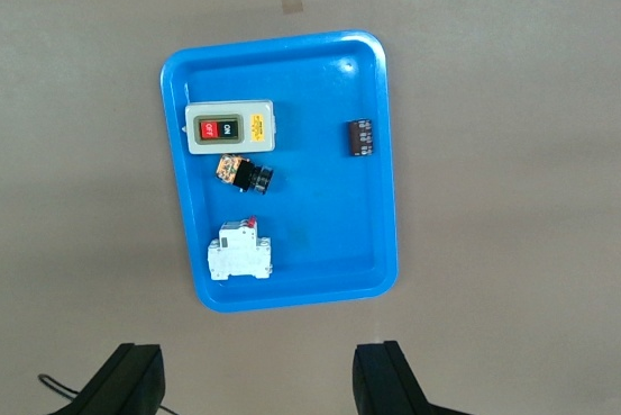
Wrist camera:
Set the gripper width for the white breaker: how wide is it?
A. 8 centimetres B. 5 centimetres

A. 8 centimetres

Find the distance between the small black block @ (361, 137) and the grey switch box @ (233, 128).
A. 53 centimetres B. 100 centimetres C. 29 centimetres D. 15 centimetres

D. 15 centimetres

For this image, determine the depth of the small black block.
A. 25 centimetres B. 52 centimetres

B. 52 centimetres

